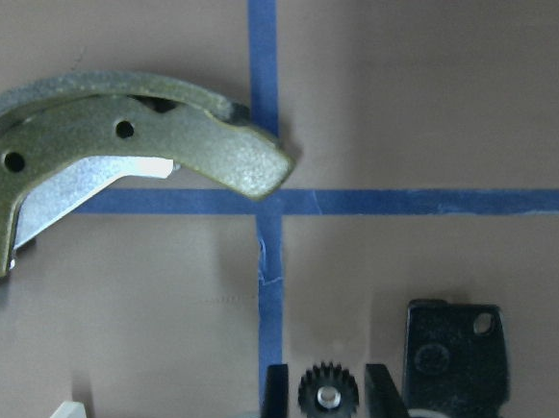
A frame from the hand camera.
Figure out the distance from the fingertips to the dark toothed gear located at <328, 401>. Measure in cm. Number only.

0.3

